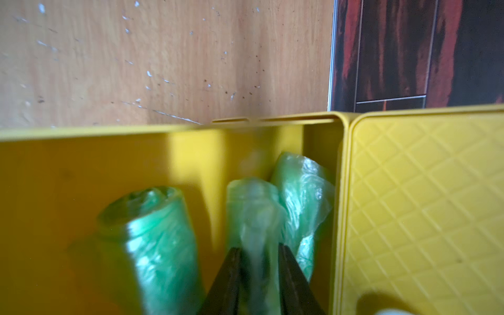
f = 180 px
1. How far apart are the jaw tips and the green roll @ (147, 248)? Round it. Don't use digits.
Five centimetres.
